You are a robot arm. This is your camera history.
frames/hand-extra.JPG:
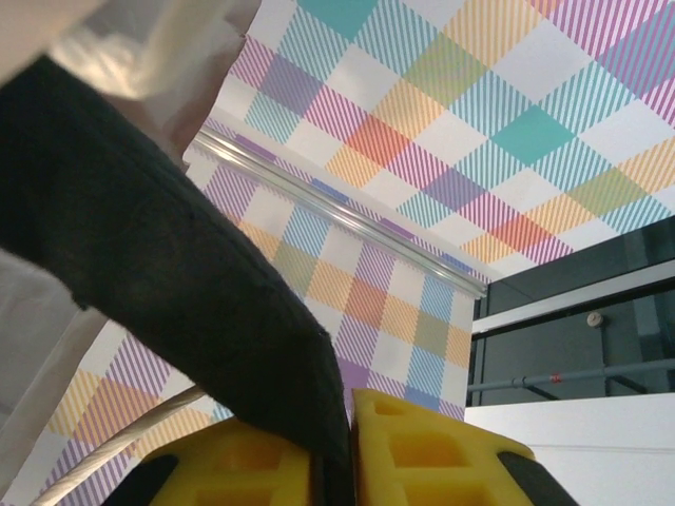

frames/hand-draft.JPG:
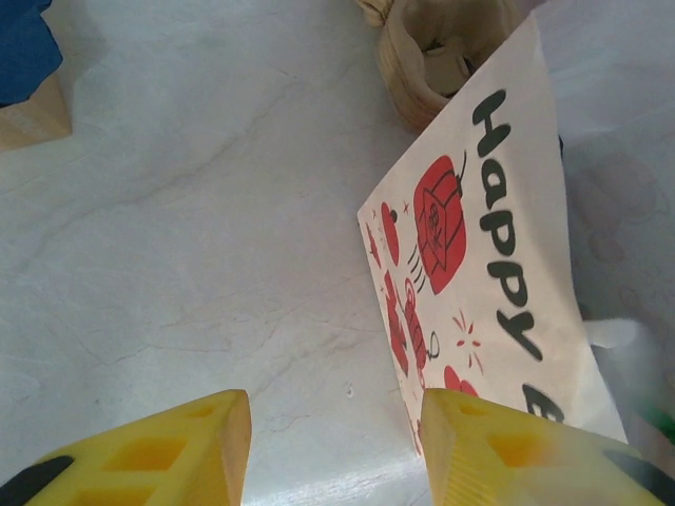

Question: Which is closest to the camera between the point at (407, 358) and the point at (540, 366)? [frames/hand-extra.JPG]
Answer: the point at (407, 358)

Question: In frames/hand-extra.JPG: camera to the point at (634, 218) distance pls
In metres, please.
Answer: 0.716 m

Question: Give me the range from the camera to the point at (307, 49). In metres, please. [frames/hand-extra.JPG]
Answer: 0.616 m

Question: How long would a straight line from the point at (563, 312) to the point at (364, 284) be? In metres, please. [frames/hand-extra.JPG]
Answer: 1.679 m

